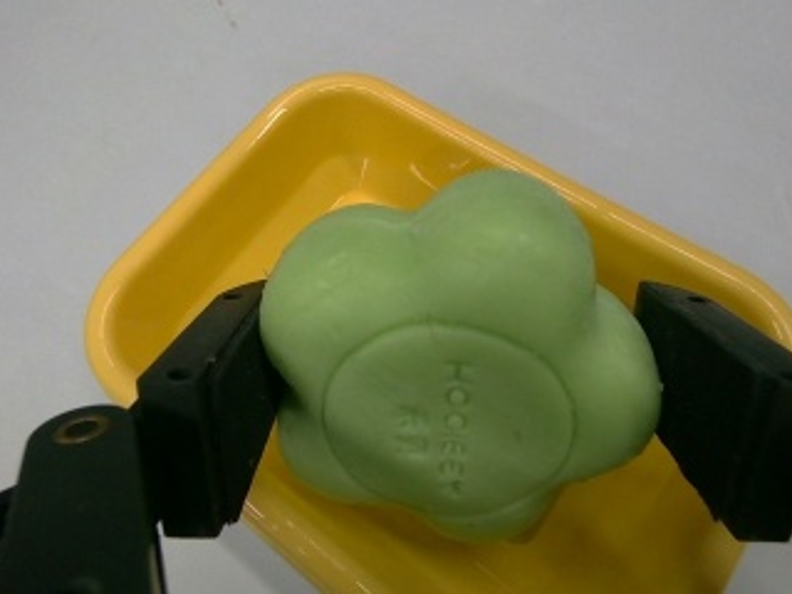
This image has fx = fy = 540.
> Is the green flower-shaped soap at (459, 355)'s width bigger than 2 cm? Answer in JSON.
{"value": true}
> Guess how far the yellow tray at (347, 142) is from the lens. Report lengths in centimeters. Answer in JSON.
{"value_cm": 14.1}
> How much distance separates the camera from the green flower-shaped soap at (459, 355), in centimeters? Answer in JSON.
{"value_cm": 6.8}
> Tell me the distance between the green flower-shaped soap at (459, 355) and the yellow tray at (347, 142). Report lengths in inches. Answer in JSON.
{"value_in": 3.6}
